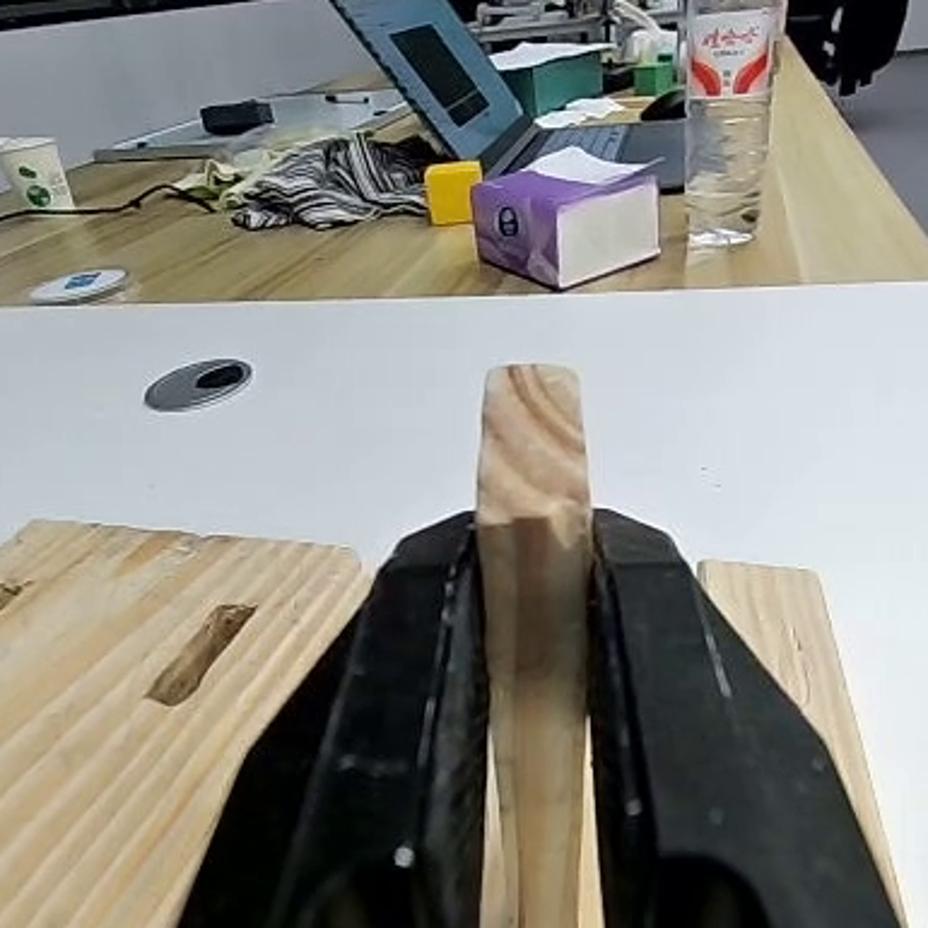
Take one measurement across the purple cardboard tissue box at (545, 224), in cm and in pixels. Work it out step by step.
True size ≈ 13.4 cm
Edges: (475, 236), (656, 206)
Apparent size = √((656 - 475)² + (236 - 206)²) = 183 px
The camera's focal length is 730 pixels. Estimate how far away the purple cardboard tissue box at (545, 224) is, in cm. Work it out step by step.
Depth = focal length × true size / apparent size = 730 × 13.4 / 183 = 53.5 cm
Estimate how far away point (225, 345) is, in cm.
41.4
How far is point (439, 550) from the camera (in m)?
0.082
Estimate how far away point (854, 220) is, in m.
0.545
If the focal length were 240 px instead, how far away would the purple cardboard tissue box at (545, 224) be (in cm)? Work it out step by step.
Depth = focal length × true size / apparent size = 240 × 13.4 / 183 = 17.6 cm
